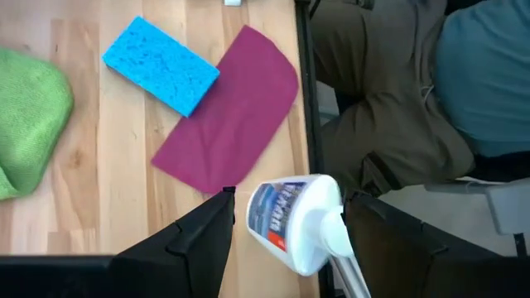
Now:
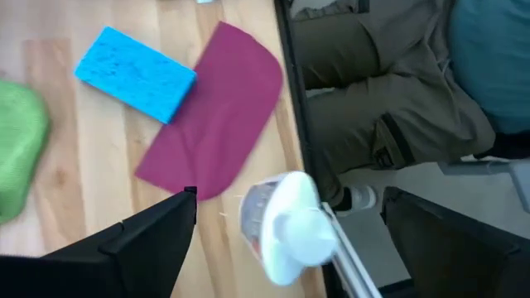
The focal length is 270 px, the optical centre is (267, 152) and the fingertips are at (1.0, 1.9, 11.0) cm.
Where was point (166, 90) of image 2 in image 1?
[190, 85]
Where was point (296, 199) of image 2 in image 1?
[324, 200]
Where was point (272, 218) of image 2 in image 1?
[301, 215]
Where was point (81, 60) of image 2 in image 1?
[110, 46]
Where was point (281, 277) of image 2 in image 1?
[307, 267]
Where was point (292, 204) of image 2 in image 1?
[321, 204]
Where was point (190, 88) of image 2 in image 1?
[211, 86]
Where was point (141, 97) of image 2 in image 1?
[165, 89]
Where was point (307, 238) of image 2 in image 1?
[342, 233]
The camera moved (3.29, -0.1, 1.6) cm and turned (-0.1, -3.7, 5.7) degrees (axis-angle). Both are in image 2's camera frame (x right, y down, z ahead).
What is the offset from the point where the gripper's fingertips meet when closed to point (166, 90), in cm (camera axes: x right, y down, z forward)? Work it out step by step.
Match in image 1: (190, 85)
Lens distortion: small
Corrected for the turn = (190, 85) rotated by (0.1, 3.7, -5.7) degrees = (202, 93)
Disparity in x = 202 - 166 = 36 px
Pixels from centre = 202 - 267 = -65 px
Depth = (focal length * move right - pixels from centre * move ahead) / disparity = (270 * 3.29 - (-65) * 1.6) / 36 = (888.3 - (-104)) / 36 = 992.3 / 36 = 27.6 cm
Right of the camera = (x - centre x) * depth / focal length = (166 - 267) * 27.6 / 270 = -10.3 cm
Down from the camera = (y - centre y) * depth / focal length = (90 - 152) * 27.6 / 270 = -6.3 cm
Offset = (right, down, depth) - fingertips = (-10.3, -6.3, 27.6) - (1.0, 1.9, 11.0) = (-11.3, -8.2, 16.6) cm
Between the fingers? no
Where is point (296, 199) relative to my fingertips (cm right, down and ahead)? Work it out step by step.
Match in image 1: (324, 200)
Lens distortion: small
Corrected for the turn = (324, 200) rotated by (0.1, 3.7, -5.7) degrees = (347, 193)
Disparity in x = 347 - 296 = 51 px
Pixels from centre = 347 - 267 = 80 px
Depth = (focal length * move right - pixels from centre * move ahead) / disparity = (270 * 3.29 - 80 * 1.6) / 51 = (888.3 - 128) / 51 = 760.3 / 51 = 14.9 cm
Right of the camera = (x - centre x) * depth / focal length = (296 - 267) * 14.9 / 270 = 1.6 cm
Down from the camera = (y - centre y) * depth / focal length = (199 - 152) * 14.9 / 270 = 2.6 cm
Offset = (right, down, depth) - fingertips = (1.6, 2.6, 14.9) - (1.0, 1.9, 11.0) = (0.6, 0.7, 3.9) cm
Between the fingers? no
